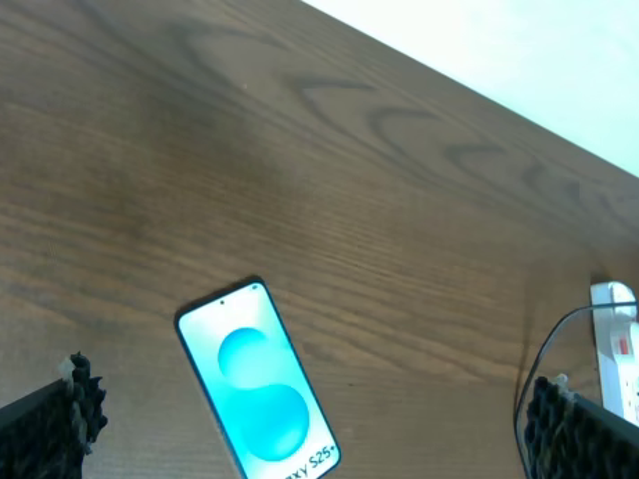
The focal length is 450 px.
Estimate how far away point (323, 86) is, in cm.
44.0
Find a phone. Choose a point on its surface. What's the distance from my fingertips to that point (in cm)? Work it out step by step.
Where the fingertips would meet: at (312, 408), depth ~ 9.5 cm
Phone: at (228, 324), depth ~ 33.1 cm
Forward = object depth - fingertip depth = 33.1 - 9.5 = 23.6 cm
Right of the fingertips ~ -6.5 cm
Down from the fingertips ~ 2.1 cm
Distance = sqrt(forward**2 + right**2 + down**2) = sqrt(23.6**2 + (-6.5)**2 + 2.1**2) = 24.6 cm
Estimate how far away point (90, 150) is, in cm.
32.1
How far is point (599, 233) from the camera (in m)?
0.625
